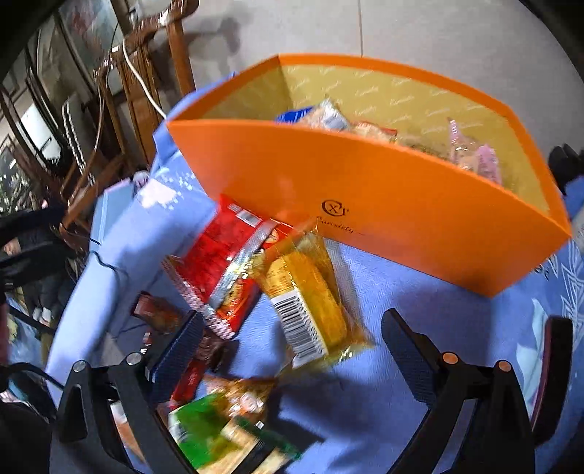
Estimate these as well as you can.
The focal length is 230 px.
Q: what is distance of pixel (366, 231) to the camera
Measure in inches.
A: About 6.7 in from the camera.
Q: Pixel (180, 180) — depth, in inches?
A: Approximately 11.7 in.
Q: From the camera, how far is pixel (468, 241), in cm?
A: 11.7 cm.
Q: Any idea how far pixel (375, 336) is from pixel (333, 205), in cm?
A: It's about 10.8 cm.
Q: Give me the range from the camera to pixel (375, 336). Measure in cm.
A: 16.2 cm from the camera.
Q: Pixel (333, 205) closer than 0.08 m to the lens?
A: no
